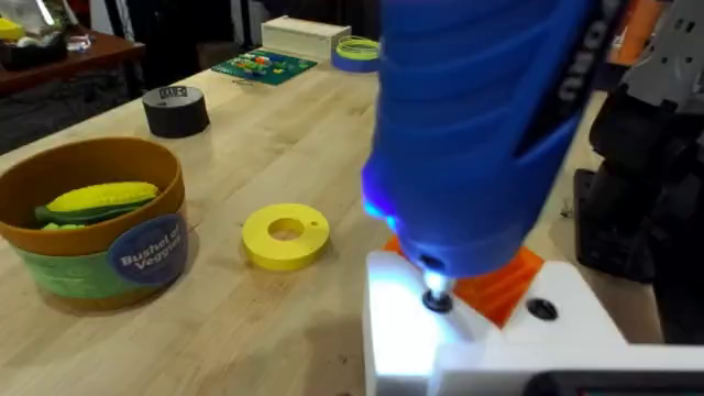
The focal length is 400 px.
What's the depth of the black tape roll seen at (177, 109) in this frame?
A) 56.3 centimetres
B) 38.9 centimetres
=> A)
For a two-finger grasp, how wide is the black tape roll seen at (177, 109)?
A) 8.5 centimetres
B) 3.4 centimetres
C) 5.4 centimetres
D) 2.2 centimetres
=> A)
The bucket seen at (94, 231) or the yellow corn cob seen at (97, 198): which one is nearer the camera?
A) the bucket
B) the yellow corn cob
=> A)
